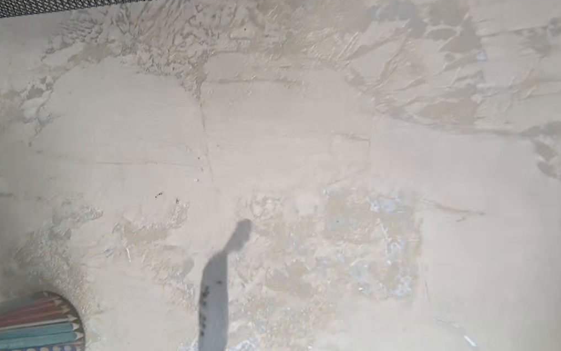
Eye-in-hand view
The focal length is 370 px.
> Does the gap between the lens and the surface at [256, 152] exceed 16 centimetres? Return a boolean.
True
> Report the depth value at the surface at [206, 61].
33.5 centimetres.
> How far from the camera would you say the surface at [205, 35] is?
33.8 centimetres.
